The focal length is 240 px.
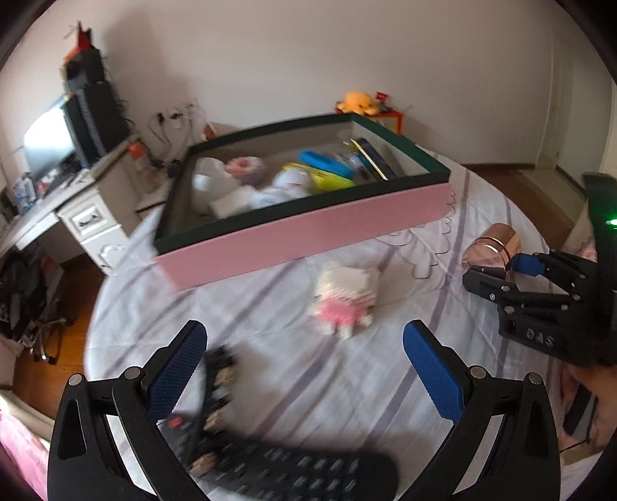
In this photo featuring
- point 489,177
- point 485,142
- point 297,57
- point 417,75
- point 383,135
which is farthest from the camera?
point 489,177

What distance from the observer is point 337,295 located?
155 millimetres

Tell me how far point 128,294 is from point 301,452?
0.214m

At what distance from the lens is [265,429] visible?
11.3 centimetres

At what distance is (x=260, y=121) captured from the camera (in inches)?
43.60

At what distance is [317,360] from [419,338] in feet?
0.251

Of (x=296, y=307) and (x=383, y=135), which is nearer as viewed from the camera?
(x=296, y=307)

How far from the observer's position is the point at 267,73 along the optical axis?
0.929m

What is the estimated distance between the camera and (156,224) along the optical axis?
0.175m

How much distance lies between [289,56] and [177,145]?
74.4 cm

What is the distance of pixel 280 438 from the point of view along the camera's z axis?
0.356 feet

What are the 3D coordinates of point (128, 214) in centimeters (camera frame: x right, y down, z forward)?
(-76.6, -17.0, 83.4)

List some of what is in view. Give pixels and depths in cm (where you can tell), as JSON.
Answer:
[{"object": "black remote control", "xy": [309, 474]}, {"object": "monitor", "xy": [49, 143]}, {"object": "pink box", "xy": [309, 235], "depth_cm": 19.2}]

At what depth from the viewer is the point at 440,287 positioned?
0.550 ft

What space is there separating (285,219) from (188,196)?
159 mm

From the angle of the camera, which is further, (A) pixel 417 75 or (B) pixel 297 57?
(A) pixel 417 75

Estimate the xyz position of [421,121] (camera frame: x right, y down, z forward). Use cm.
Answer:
(79.1, -87.8, 126.0)

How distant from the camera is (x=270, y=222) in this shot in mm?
175
